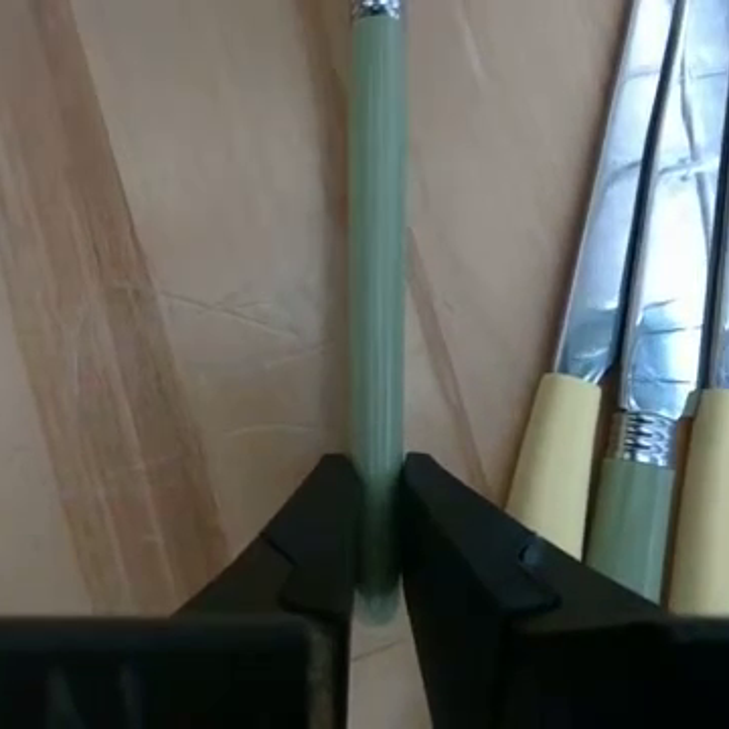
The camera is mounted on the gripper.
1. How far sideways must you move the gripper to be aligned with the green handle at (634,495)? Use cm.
Right by 4.2 cm.
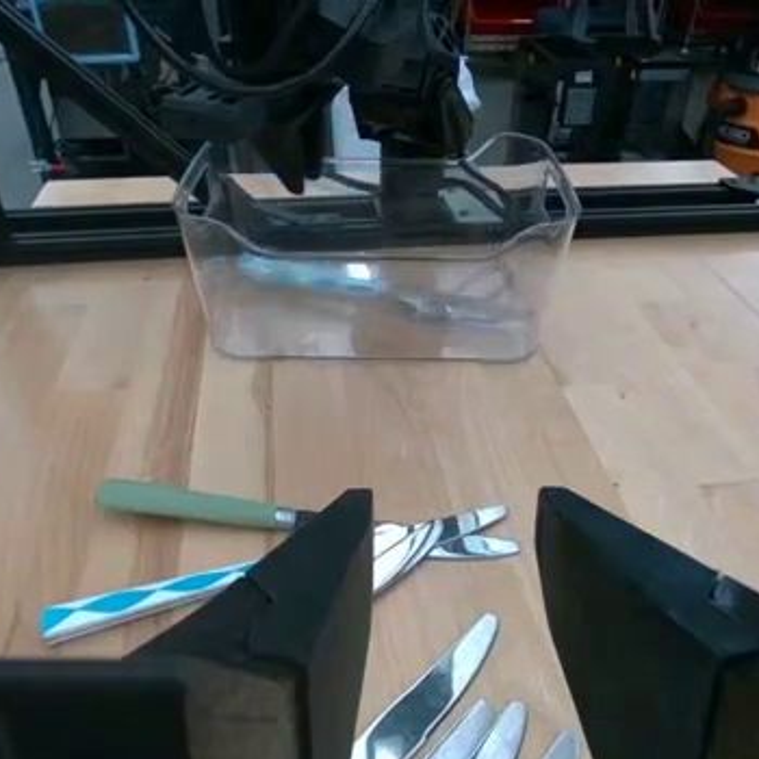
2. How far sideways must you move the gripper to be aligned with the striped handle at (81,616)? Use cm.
Left by 14.4 cm.
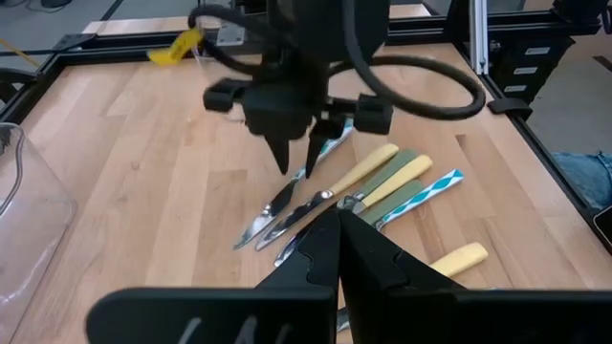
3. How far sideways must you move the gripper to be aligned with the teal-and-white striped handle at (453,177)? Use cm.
Right by 16.0 cm.
